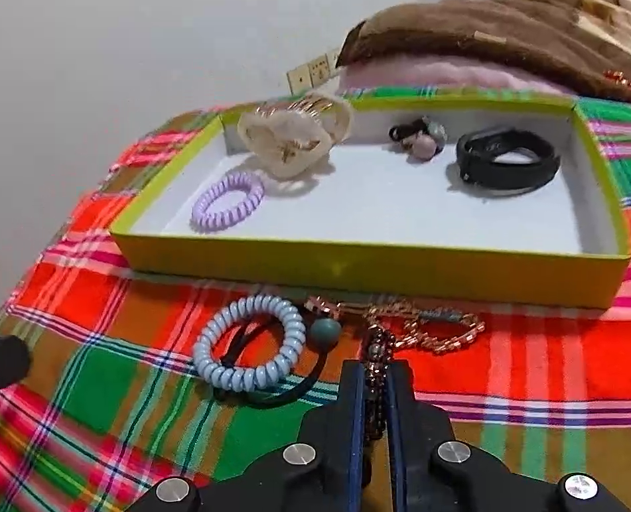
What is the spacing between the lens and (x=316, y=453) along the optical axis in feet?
0.238

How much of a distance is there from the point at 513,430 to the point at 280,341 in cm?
10.6

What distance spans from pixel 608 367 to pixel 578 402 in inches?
0.85

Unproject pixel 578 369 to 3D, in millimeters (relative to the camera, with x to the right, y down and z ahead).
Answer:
(102, 44, 131)

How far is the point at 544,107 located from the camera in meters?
0.228

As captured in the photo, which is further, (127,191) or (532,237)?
(127,191)

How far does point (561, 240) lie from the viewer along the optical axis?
18.0 cm

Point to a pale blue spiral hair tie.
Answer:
(250, 343)

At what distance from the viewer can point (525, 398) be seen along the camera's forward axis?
13.0 centimetres

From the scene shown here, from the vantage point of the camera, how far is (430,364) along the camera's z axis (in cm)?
15.3

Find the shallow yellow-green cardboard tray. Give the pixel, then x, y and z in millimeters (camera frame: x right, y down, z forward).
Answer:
(373,272), at (25, 7, 176)

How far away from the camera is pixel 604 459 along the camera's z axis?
104 mm

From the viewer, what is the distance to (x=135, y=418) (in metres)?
0.169

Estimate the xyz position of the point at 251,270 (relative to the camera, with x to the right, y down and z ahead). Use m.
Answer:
(-0.032, 0.007, 0.204)

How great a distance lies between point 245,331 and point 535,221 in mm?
159

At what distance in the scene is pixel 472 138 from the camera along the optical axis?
232mm

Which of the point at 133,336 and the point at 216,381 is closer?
the point at 216,381

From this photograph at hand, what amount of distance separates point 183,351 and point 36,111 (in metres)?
0.818

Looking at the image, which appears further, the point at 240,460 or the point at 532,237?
the point at 532,237

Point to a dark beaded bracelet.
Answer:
(375, 356)
